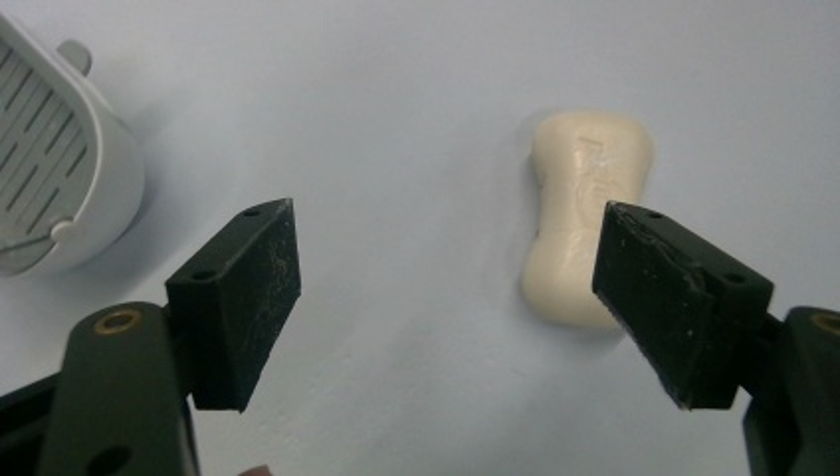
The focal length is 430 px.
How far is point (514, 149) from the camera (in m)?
0.211
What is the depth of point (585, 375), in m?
0.184
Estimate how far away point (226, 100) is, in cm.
22.8
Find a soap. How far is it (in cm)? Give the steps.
Pixel: (583, 199)
Opposite edges: (575, 326), (596, 111)
Size in the image = √((596 - 575)² + (326 - 111)²) = 216 px
True size ≈ 9.1 cm
Distance from the camera = focal length · true size / size in the image = 430 · 9.1 / 216 = 18.1 cm
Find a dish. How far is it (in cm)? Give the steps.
Pixel: (48, 179)
Opposite edges: (72, 40), (72, 266)
Size in the image = 266 - 40 = 226 px
True size ≈ 9.9 cm
Distance from the camera = focal length · true size / size in the image = 430 · 9.9 / 226 = 18.8 cm
